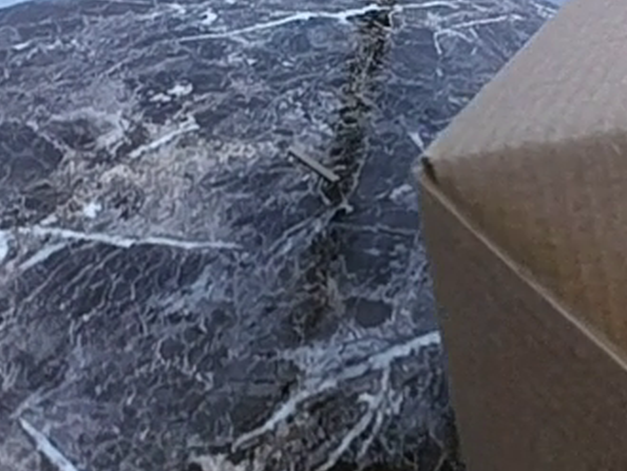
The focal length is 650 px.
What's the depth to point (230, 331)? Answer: Looks like 22cm.
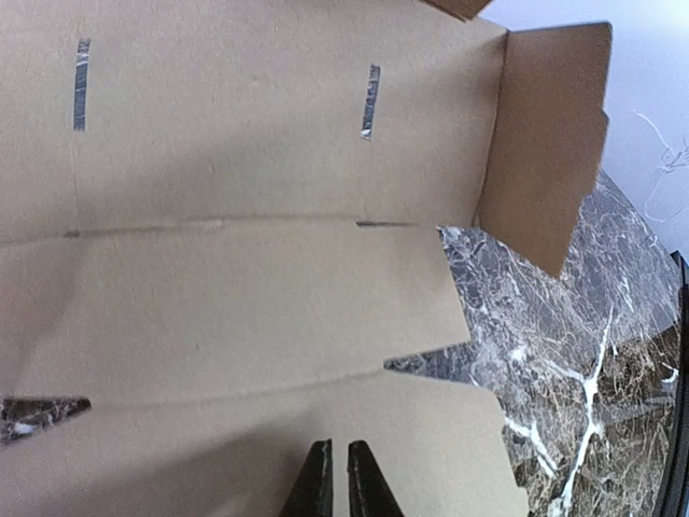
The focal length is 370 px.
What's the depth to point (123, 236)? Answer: Looks like 11cm.
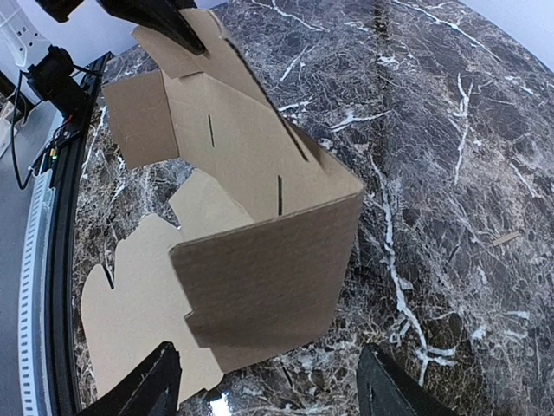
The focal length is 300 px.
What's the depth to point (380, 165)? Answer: Looks like 26cm.
